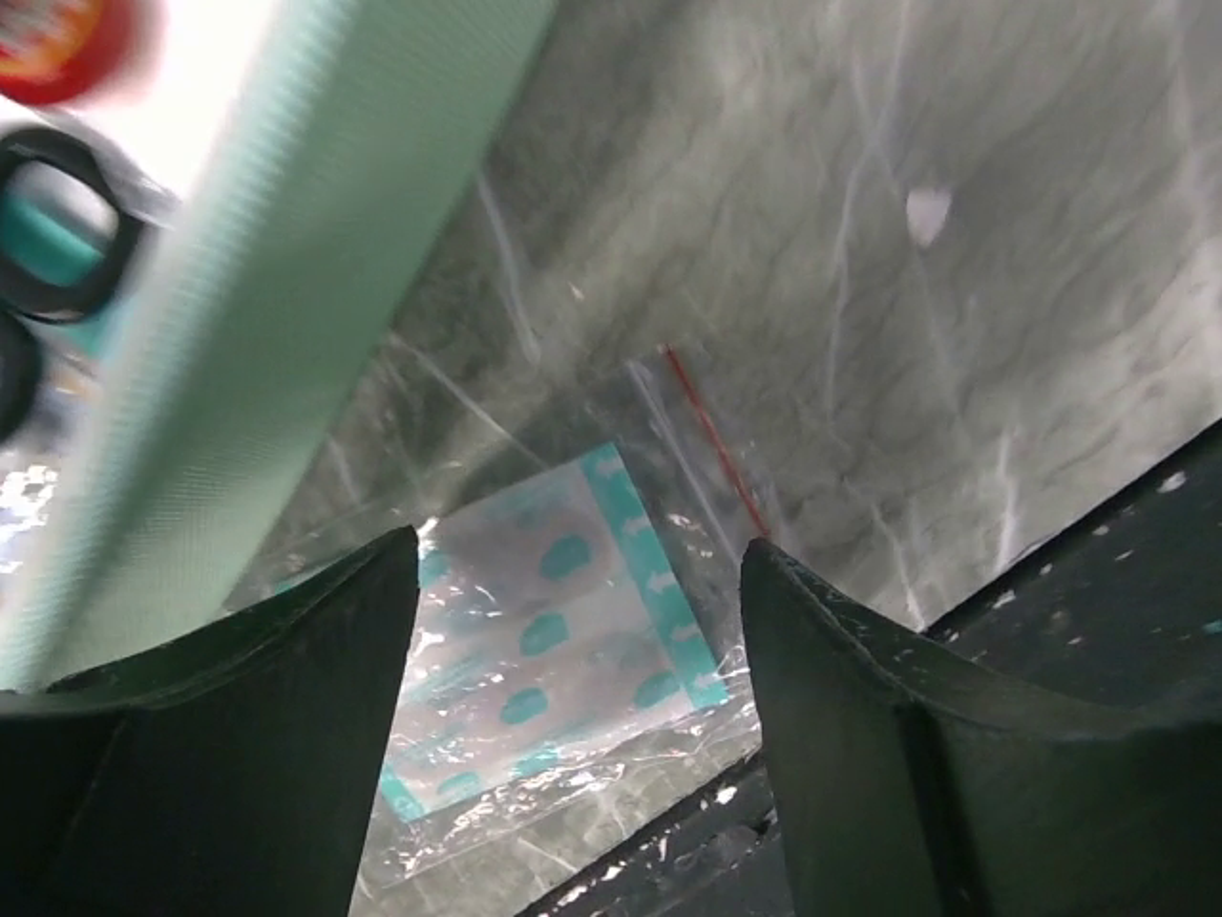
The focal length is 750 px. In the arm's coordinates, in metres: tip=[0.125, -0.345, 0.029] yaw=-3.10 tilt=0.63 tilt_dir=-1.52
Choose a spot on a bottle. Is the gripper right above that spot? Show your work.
Bottle: pixel (62, 46)
Going straight down, the gripper lands at: (582, 529)
Offset right in the picture ≈ -0.076 m
Offset up in the picture ≈ 0.085 m
Picture right, in the arm's axes = (cos(yaw), sin(yaw)) = (cos(-3.10), sin(-3.10)) = (-0.999, -0.042)
Picture up, in the arm's axes = (-sin(yaw), cos(yaw)) = (0.042, -0.999)
Move = offset right · picture right + offset up · picture up = -0.076 · (-0.999, -0.042) + 0.085 · (0.042, -0.999) = (0.079, -0.082) m
New position = tip + move = (0.125, -0.345) + (0.079, -0.082) = (0.204, -0.427) m
Distance to move = √(0.079² + (-0.082)²) = 0.114 m
Lined up (within 0.02 m)? 0.114 ≥ 0.02, so no
